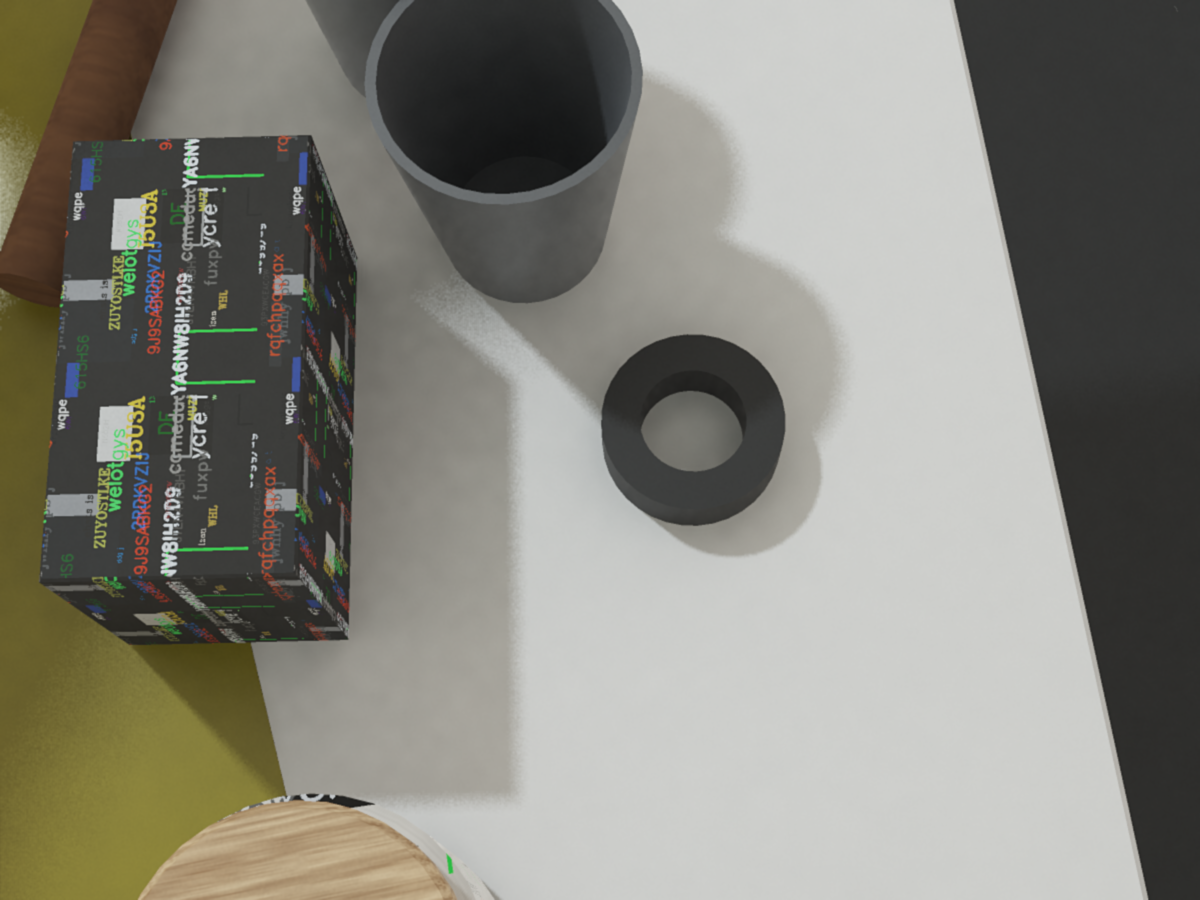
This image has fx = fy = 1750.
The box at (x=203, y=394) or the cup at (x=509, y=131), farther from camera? It's the cup.
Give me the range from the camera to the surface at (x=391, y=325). Around 21.9 inches.
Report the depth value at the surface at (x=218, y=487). It's about 17.8 inches away.
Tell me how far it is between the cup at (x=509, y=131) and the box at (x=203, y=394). Just about 5.9 inches.
